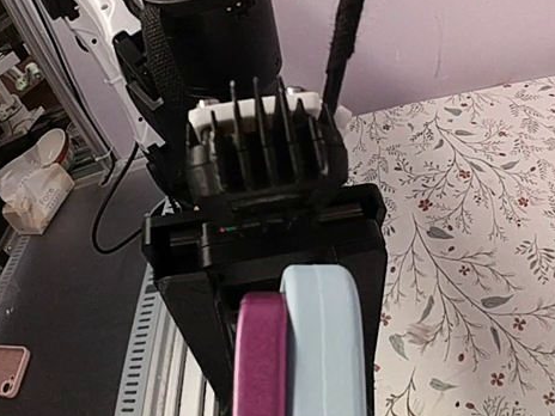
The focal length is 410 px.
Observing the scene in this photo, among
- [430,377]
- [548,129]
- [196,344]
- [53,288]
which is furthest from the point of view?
[53,288]

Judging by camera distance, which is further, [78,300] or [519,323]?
[78,300]

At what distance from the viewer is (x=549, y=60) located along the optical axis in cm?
63.2

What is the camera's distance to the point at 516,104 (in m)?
0.560

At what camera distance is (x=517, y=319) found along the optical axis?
34.4cm

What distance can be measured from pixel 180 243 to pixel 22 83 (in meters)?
1.240

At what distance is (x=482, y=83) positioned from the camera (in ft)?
2.227

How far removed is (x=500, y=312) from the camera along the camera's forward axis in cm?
35.6

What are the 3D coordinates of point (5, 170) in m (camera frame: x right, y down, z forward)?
(-0.532, -0.069, 0.673)

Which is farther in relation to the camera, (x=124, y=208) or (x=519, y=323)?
(x=124, y=208)

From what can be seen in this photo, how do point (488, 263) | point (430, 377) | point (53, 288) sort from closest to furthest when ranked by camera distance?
point (430, 377), point (488, 263), point (53, 288)

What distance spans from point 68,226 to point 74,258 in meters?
0.106

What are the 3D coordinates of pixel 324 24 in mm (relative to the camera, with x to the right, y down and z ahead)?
(76, -300, 618)

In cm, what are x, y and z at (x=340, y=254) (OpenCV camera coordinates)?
(2.3, 1.7, 14.9)

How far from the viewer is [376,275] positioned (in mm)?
149

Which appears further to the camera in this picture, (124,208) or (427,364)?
(124,208)

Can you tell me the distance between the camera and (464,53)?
2.101 ft

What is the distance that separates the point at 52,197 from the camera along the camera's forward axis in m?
0.740

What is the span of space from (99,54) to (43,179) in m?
0.436

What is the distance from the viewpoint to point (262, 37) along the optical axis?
16.8cm

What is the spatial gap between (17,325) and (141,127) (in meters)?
0.399

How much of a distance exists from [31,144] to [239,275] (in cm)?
129.9

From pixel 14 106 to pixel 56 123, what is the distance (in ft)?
0.718
